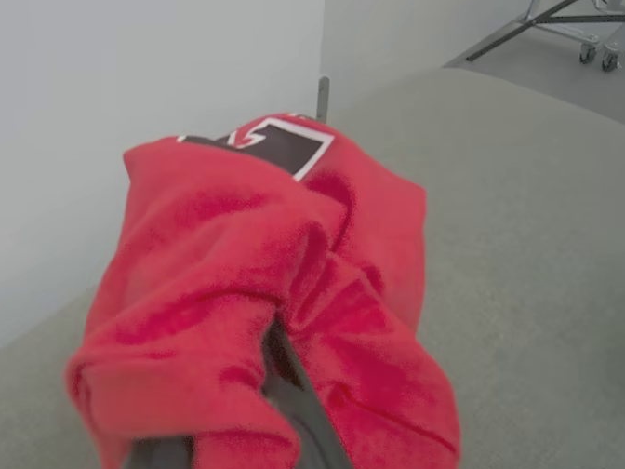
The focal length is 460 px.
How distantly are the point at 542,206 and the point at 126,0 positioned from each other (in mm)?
435

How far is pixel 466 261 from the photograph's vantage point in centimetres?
42.6

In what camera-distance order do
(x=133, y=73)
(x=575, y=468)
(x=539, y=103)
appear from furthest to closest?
(x=539, y=103) → (x=133, y=73) → (x=575, y=468)

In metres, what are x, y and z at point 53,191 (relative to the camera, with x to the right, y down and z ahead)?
(-0.261, -0.044, 0.431)

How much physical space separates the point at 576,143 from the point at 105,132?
52.2 centimetres

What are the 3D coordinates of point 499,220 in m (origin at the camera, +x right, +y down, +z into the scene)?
(0.175, -0.013, 0.468)

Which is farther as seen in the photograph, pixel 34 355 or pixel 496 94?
pixel 496 94

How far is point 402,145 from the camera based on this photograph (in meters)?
0.559

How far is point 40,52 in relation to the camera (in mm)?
354

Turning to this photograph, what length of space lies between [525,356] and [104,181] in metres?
0.422

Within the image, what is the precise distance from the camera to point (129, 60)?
42.1 cm

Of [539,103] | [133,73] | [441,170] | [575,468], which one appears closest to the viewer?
[575,468]

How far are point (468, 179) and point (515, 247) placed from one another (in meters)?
0.101

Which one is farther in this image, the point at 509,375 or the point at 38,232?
the point at 38,232

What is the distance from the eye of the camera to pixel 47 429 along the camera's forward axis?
299mm

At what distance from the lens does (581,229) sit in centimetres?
46.6

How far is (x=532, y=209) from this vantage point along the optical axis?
1.577ft

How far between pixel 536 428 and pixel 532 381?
0.035 metres

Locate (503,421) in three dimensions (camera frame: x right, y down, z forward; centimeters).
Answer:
(12.8, 12.6, 32.6)

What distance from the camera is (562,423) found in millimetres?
329

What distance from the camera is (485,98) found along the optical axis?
647 millimetres

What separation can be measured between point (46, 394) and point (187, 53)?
1.157 ft
